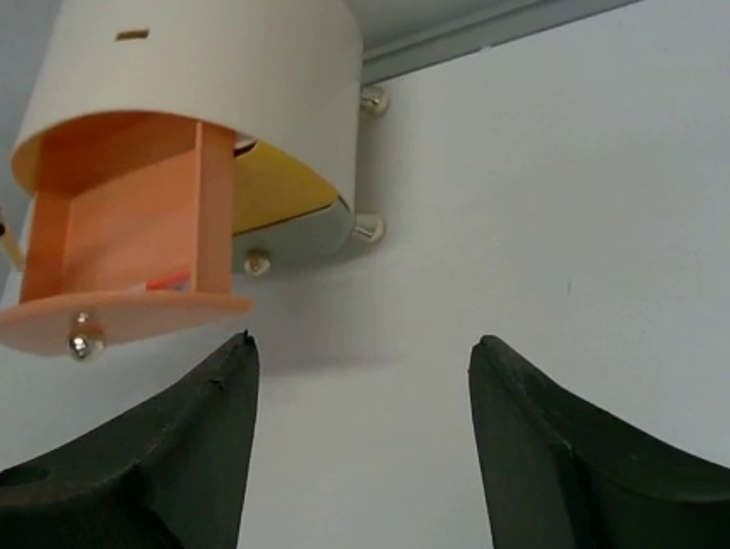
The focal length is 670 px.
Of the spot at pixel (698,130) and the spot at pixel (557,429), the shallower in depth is the spot at pixel (557,429).
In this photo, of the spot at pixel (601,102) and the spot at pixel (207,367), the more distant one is the spot at pixel (601,102).
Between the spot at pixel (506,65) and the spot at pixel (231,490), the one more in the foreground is the spot at pixel (231,490).
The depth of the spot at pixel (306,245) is 53.4 cm.
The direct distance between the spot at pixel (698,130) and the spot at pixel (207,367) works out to 40.4 cm.
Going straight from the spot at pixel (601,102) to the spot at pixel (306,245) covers 24.6 cm.
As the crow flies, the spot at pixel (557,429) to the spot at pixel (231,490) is 6.1 cm.
